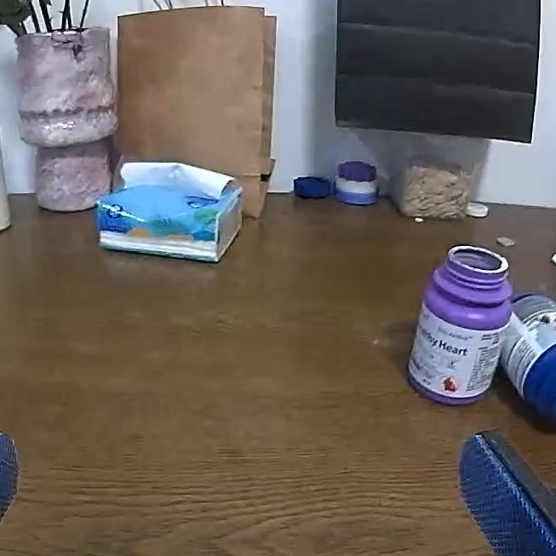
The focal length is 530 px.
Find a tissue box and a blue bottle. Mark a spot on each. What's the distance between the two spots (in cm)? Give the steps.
Tissue box: at (170, 220), depth ≈ 51.6 cm
Blue bottle: at (553, 356), depth ≈ 29.4 cm
Gap in the image plane ≈ 29.2 cm
Depth gap = 51.6 − 29.4 = 22.2 cm
Straight-line distance = √(gap in the image plane² + depth gap²) = √(29.2² + 22.2²) = 36.7 cm
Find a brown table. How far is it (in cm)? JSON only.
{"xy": [156, 386], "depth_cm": 35.7}
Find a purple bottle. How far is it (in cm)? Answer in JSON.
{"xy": [460, 336], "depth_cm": 31.0}
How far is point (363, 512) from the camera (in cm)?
26.1
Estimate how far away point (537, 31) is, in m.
0.497
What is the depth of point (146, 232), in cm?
53.0
